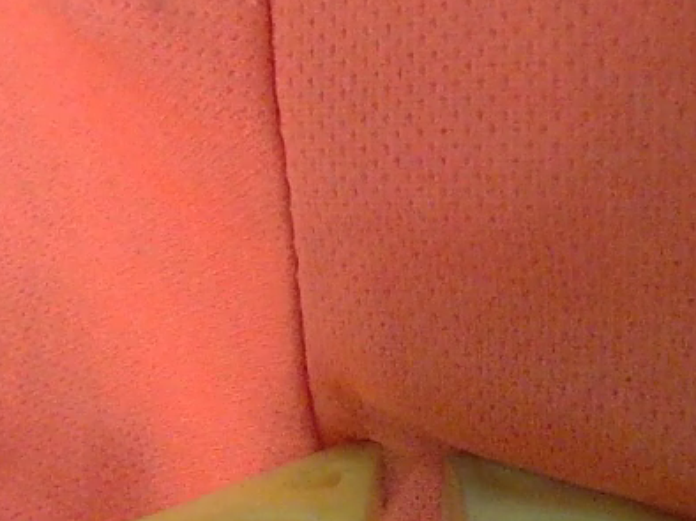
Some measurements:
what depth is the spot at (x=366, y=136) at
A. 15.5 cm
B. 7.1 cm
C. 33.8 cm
B.
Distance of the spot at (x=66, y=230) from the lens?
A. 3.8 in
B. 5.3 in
A.
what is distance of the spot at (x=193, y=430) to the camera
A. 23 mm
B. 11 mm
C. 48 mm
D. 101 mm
D.
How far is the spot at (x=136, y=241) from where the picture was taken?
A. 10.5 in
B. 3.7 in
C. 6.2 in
B.
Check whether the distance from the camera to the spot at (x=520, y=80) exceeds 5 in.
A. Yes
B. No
B.
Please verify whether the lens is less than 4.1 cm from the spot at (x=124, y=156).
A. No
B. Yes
A.
